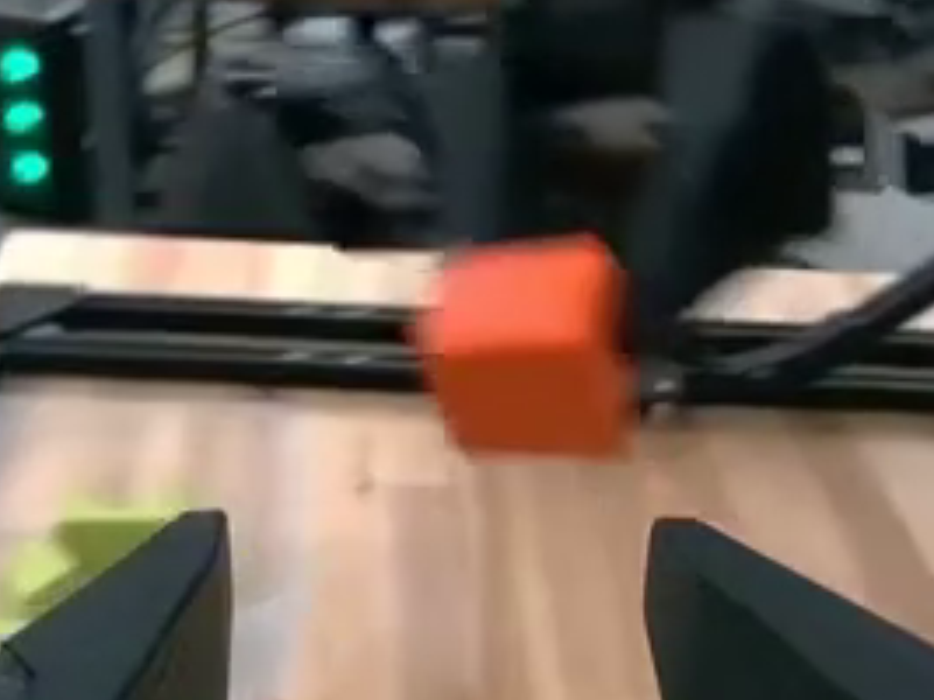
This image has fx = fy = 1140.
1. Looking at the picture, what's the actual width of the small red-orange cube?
I'd estimate 37mm.
